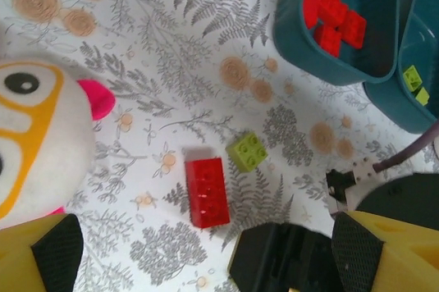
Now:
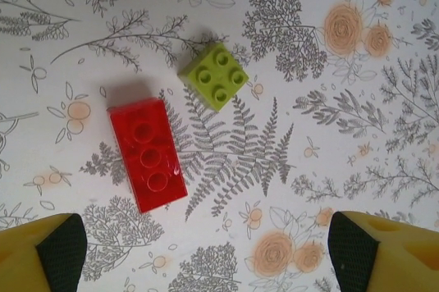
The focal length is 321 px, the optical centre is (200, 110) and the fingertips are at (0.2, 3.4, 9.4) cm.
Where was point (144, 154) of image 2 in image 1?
[206, 191]
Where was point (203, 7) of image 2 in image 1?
[242, 113]
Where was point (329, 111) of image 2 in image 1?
[316, 190]
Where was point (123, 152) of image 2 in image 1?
[192, 189]
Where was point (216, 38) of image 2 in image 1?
[248, 131]
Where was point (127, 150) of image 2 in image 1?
[198, 185]
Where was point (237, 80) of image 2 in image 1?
[262, 154]
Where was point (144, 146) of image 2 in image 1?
[207, 186]
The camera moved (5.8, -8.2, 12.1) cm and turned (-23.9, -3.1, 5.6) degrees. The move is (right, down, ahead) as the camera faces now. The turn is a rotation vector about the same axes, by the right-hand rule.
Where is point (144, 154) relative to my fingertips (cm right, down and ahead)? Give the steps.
Same point in image 1: (206, 191)
Lens distortion: small
Corrected for the turn = (206, 191) rotated by (23.9, 3.1, -5.6) degrees = (225, 53)
Disparity in y = 53 - 154 = -101 px
Pixels from centre = 53 - 110 = -57 px
Depth = (focal length * move down - pixels from centre * move ahead) / disparity = (321 * (-8.2) - (-57) * 12.1) / (-101) = (-2632.2 - (-689.7)) / (-101) = -1942.5 / (-101) = 19.2 cm
Right of the camera = (x - centre x) * depth / focal length = (144 - 200) * 19.2 / 321 = -3.3 cm
Down from the camera = (y - centre y) * depth / focal length = (154 - 110) * 19.2 / 321 = 2.6 cm
From the fingertips = (right, down, depth) - fingertips = (-3.3, 2.6, 19.2) - (0.2, 3.4, 9.4) = (-3.5, -0.8, 9.8) cm
Between the fingers? no
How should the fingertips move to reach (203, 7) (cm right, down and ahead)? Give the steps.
Same point in image 1: (242, 113)
Lens distortion: small
Corrected for the turn = (242, 113) rotated by (23.9, 3.1, -5.6) degrees = (258, -35)
Disparity in x = 258 - 203 = 55 px
Pixels from centre = 258 - 200 = 58 px
Depth = (focal length * move right - pixels from centre * move ahead) / disparity = (321 * 5.8 - 58 * 12.1) / 55 = (1861.8 - 701.8) / 55 = 1160 / 55 = 21.1 cm
Right of the camera = (x - centre x) * depth / focal length = (203 - 200) * 21.1 / 321 = 0.2 cm
Down from the camera = (y - centre y) * depth / focal length = (7 - 110) * 21.1 / 321 = -6.8 cm
From the fingertips = (right, down, depth) - fingertips = (0.2, -6.8, 21.1) - (0.2, 3.4, 9.4) = (0.0, -10.2, 11.7) cm
Between the fingers? no
